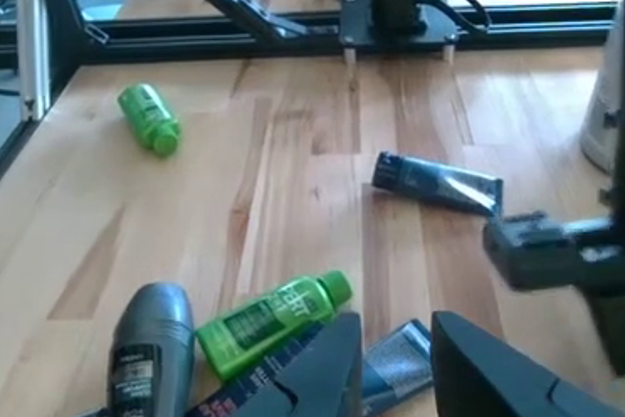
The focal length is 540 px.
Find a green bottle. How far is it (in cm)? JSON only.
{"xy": [246, 332], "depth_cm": 32.0}
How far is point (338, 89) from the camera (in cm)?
54.8
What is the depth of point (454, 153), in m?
0.47
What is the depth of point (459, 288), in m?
0.37
